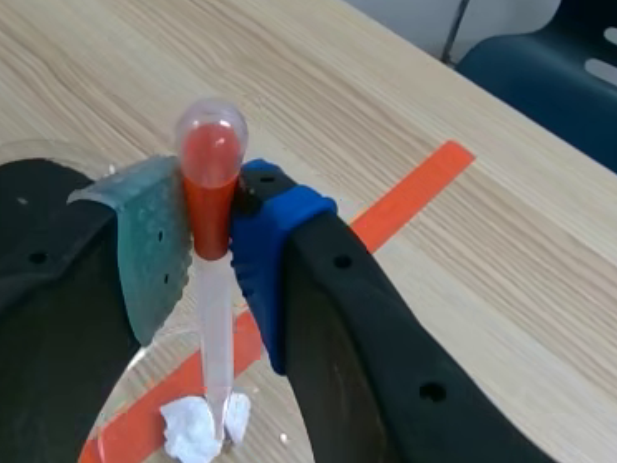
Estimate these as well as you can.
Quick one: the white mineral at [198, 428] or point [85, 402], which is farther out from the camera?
The white mineral at [198, 428].
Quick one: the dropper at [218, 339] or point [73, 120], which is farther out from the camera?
Point [73, 120].
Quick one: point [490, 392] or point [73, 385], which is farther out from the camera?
Point [490, 392].
